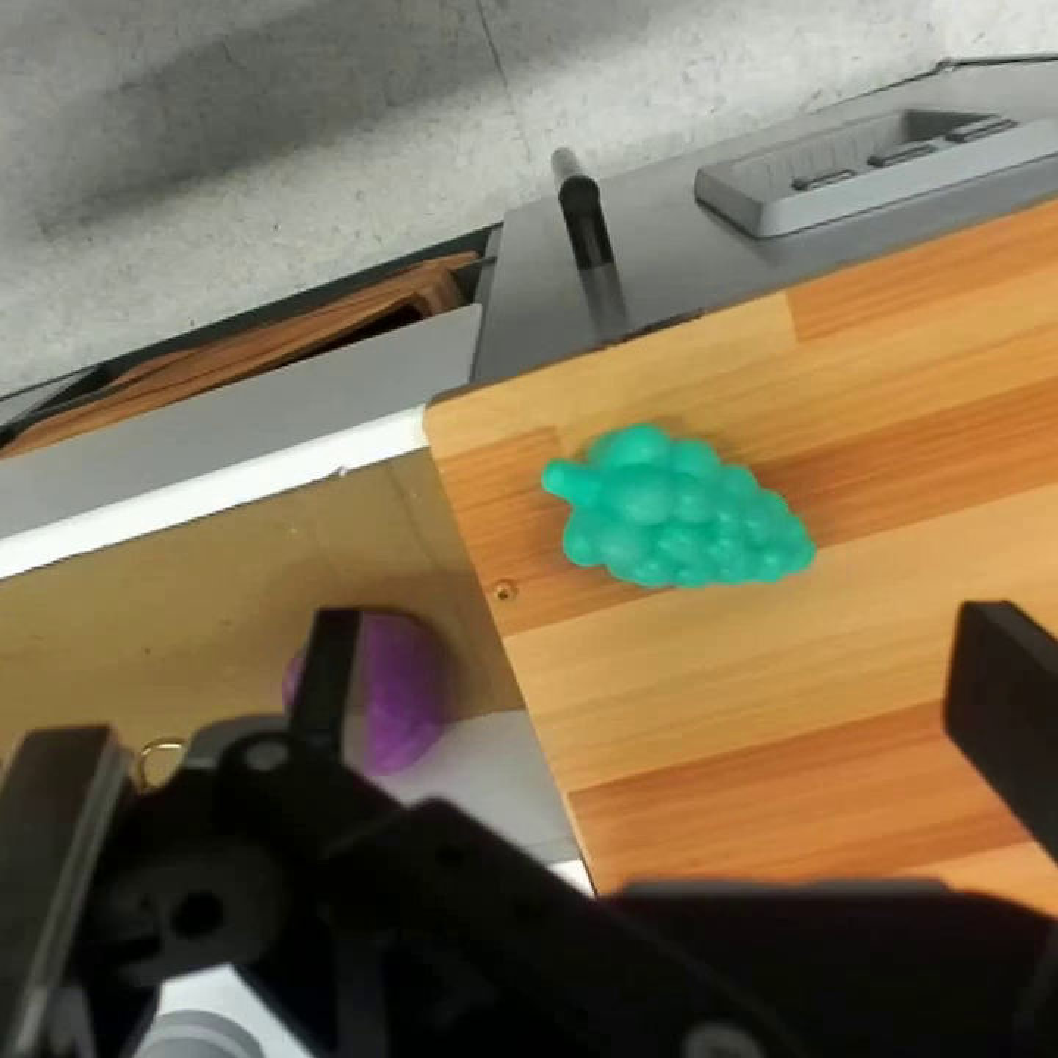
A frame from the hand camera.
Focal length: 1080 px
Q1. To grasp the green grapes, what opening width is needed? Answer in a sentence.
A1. Side to side, the width of the green grapes is about 4.1 cm.

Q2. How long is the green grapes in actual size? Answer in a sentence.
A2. The length of the green grapes is about 6.0 cm.

